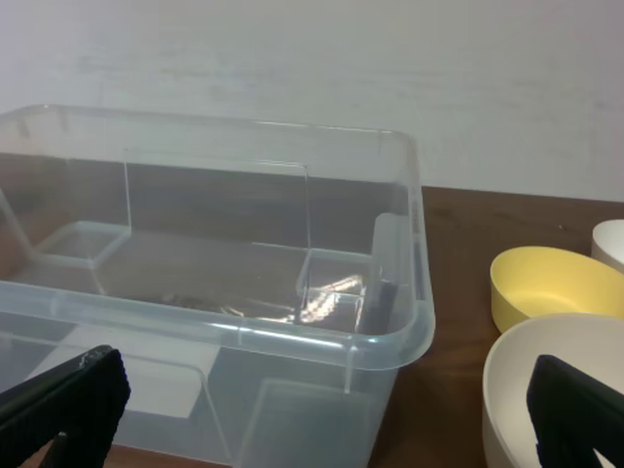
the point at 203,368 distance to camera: 7in.
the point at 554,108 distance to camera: 20in.
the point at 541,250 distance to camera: 15in.
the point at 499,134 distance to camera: 21in.
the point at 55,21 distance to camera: 22in.
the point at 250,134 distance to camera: 15in.
